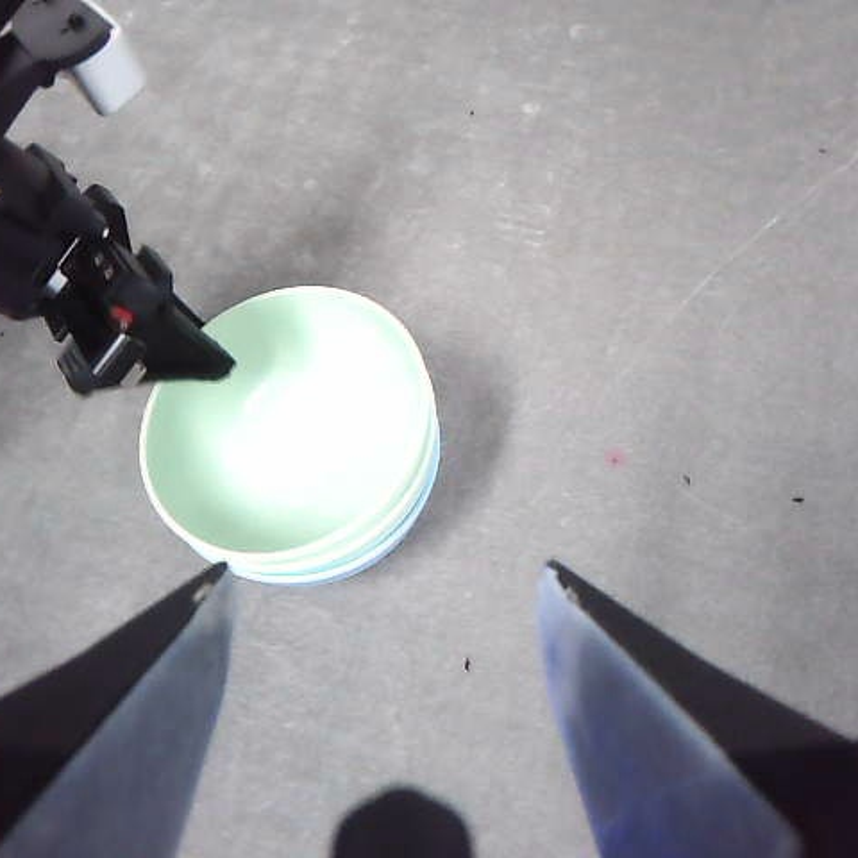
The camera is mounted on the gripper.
What's the approach distance from the fingertips to the pale green bowl seen at <277, 460>? The pale green bowl seen at <277, 460> is 258 mm ahead.
Can you confirm the pale green bowl seen at <277, 460> lies to the right of the end effector? (Y/N) N.
